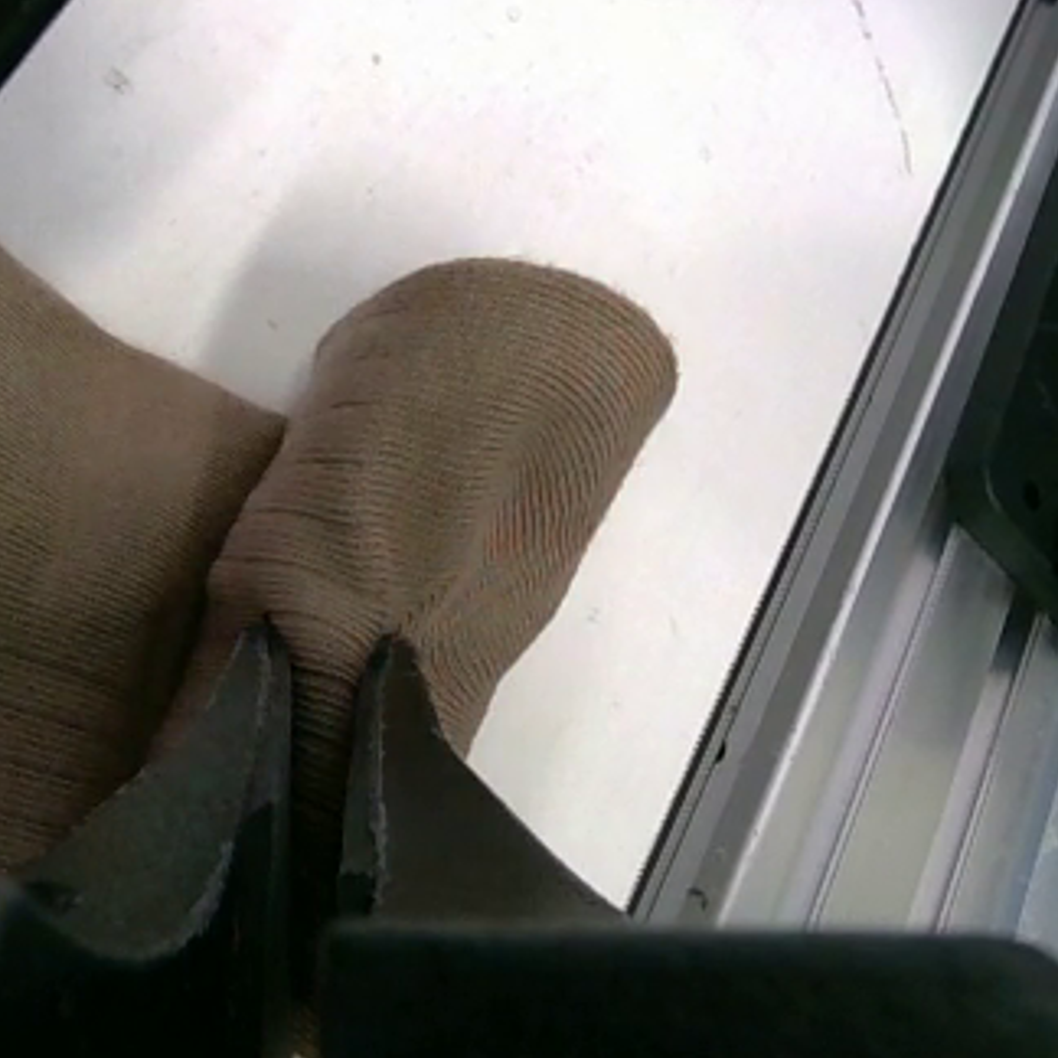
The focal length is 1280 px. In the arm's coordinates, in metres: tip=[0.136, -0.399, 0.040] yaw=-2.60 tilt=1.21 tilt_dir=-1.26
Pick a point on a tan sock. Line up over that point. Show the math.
Tan sock: at (8, 569)
Going straight down, the gripper lands at: (239, 689)
Offset right in the image ≈ -0.035 m
Offset up in the image ≈ 0.010 m
Image right, in the arm's axes = (cos(yaw), sin(yaw)) = (cos(-2.60), sin(-2.60)) = (-0.857, -0.516)
Image up, in the arm's axes = (-sin(yaw), cos(yaw)) = (0.516, -0.857)
Move = offset right * image right + offset up * image up = -0.035 * (-0.857, -0.516) + 0.010 * (0.516, -0.857) = (0.035, 0.009) m
Target = tip + move = (0.136, -0.399) + (0.035, 0.009) = (0.171, -0.390) m
Distance to move = sqrt(0.035^2 + 0.009^2) = 0.036 m
Lined up already (within 0.02 m)? 0.036 >= 0.02, so no
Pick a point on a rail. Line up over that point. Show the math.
Rail: at (889, 471)
Going straight down, the gripper lands at: (239, 689)
Offset right in the image ≈ 0.136 m
Offset up in the image ≈ 0.053 m
Image right, in the arm's axes = (cos(yaw), sin(yaw)) = (cos(-2.60), sin(-2.60)) = (-0.857, -0.516)
Image up, in the arm's axes = (-sin(yaw), cos(yaw)) = (0.516, -0.857)
Move = offset right * image right + offset up * image up = 0.136 * (-0.857, -0.516) + 0.053 * (0.516, -0.857) = (-0.089, -0.116) m
Target = tip + move = (0.136, -0.399) + (-0.089, -0.116) = (0.047, -0.515) m
Distance to move = sqrt((-0.089)^2 + (-0.116)^2) = 0.146 m
Lined up already (within 0.02 m)? 0.146 >= 0.02, so no
